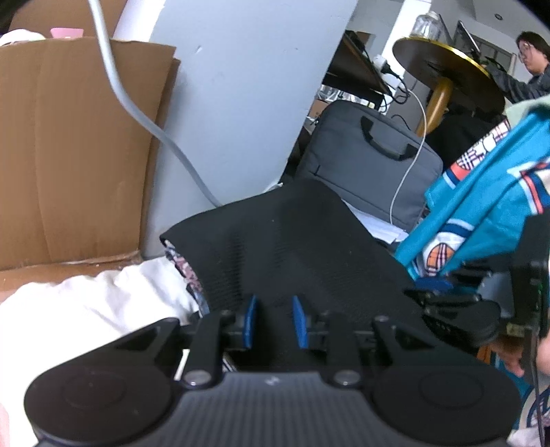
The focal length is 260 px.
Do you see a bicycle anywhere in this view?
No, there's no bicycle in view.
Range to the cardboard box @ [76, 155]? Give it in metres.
0.155
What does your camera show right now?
I see my black gripper in front of dark and white cloth, with brown cardboard on the left, a grey bag behind, bright blue patterned fabric and another black gripper-like device on the right, and a person near a round table in the background.
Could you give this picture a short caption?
A black gripper hangs over a pile of dark and white fabric in a cluttered room.
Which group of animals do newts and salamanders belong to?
Newts and salamanders are amphibians.
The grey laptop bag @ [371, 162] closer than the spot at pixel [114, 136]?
no
